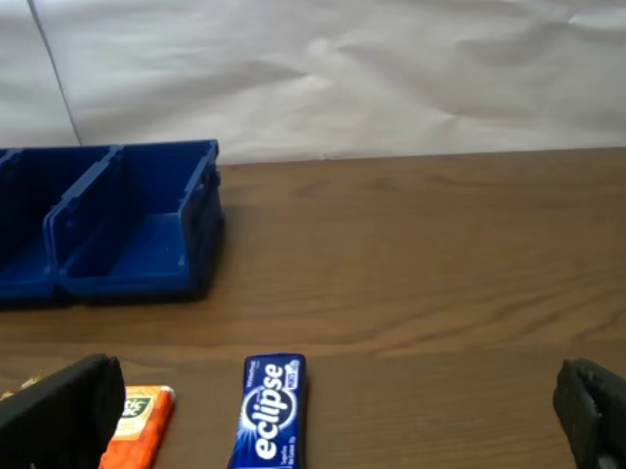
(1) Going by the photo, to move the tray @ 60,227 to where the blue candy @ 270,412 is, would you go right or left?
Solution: right
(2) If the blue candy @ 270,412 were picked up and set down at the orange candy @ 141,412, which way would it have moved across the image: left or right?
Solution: left
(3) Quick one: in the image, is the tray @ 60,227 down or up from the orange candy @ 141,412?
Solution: up
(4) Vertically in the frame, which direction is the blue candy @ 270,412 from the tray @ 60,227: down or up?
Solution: down
